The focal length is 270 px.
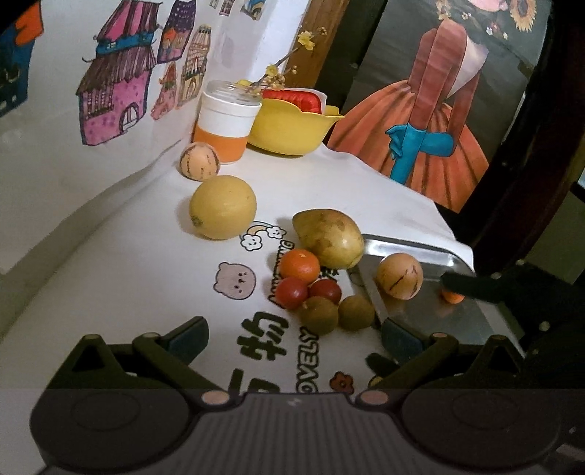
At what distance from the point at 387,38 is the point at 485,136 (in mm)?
479

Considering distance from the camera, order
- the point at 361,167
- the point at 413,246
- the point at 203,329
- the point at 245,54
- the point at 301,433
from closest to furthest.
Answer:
the point at 301,433
the point at 203,329
the point at 413,246
the point at 245,54
the point at 361,167

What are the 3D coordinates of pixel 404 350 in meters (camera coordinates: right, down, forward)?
(0.050, 0.045, 0.112)

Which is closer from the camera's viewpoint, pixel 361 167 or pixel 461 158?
pixel 361 167

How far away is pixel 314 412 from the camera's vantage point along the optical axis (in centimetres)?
5.5

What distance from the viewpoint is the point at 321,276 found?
0.245 m

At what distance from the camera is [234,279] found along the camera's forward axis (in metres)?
0.207

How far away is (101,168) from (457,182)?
40.44 inches

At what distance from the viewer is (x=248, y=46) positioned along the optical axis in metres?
0.391

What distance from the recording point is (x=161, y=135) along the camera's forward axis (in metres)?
0.233

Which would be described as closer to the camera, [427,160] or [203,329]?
[203,329]

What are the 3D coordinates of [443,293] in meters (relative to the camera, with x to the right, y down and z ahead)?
(0.171, 0.045, 0.275)

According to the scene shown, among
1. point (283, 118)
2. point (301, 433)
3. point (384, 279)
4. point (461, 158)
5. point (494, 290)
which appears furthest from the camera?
point (461, 158)

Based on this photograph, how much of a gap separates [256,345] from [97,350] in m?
0.108

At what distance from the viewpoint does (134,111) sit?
0.169 m

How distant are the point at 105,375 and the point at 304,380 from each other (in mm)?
125

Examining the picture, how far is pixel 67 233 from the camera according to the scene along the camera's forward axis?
5.84 inches

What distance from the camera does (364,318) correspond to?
194 mm

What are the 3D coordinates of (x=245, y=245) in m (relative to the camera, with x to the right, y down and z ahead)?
(-0.044, -0.007, 0.242)

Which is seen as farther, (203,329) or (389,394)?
(203,329)

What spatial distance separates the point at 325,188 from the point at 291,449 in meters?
0.388

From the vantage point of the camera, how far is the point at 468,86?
2.025 ft

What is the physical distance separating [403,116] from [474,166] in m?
0.345
